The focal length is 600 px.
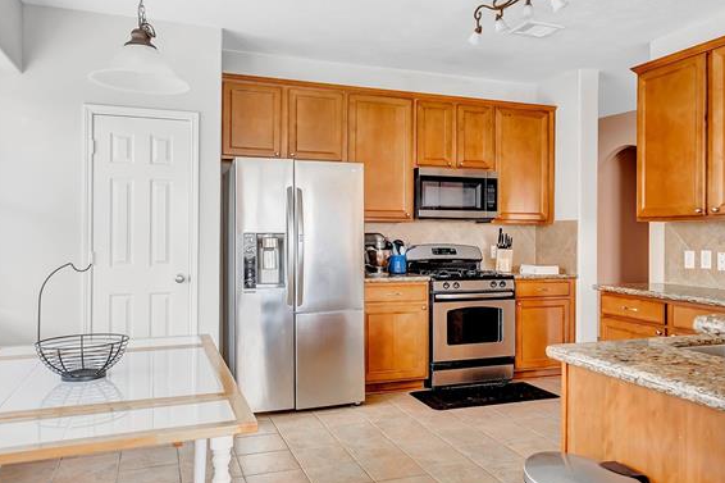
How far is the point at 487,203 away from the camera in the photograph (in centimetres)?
521

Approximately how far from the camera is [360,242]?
4.38m

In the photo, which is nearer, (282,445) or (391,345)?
(282,445)

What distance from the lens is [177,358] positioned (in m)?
2.38

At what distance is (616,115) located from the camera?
6649 mm

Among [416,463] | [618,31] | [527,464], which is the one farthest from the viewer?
[618,31]

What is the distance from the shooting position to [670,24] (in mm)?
3870

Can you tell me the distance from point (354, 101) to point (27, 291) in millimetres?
2637

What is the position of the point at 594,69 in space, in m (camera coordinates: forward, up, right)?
(5.09, 1.49, 2.01)

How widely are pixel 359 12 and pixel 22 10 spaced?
79.2 inches

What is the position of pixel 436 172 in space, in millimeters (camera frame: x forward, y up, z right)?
(5023, 587, 625)

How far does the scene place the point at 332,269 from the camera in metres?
4.30

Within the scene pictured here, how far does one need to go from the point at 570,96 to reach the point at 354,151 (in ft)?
6.67

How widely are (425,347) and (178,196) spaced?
2.21 meters

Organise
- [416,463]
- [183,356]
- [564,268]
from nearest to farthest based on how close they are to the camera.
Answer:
1. [183,356]
2. [416,463]
3. [564,268]

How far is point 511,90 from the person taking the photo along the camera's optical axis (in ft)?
18.3

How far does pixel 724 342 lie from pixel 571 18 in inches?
99.0

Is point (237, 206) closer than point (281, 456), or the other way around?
point (281, 456)

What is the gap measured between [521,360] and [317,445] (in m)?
2.22

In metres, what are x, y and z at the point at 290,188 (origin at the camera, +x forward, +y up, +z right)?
(4.16, 0.37, -0.49)

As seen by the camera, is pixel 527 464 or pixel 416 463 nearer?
pixel 527 464

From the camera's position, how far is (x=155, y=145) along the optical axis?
3883 millimetres

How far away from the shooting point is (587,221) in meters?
5.20
